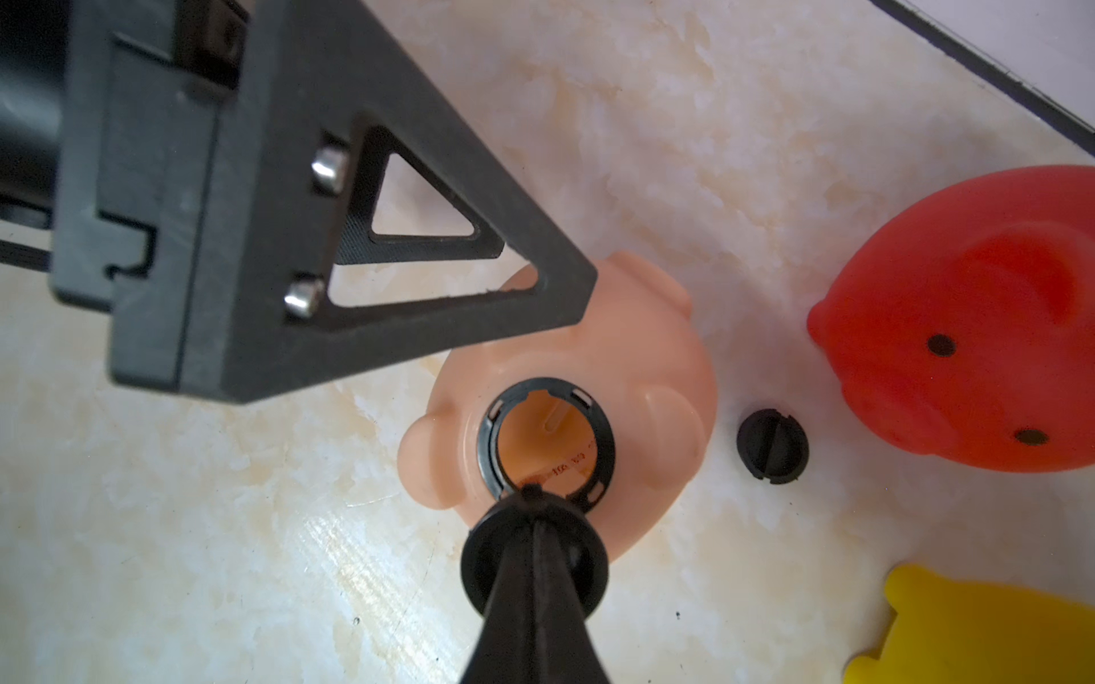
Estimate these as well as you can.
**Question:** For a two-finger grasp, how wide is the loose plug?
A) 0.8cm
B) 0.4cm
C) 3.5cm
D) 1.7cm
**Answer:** C

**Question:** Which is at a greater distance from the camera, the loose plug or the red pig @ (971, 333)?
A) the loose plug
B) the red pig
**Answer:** A

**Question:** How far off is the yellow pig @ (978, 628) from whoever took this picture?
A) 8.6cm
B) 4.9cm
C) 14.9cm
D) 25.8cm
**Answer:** C

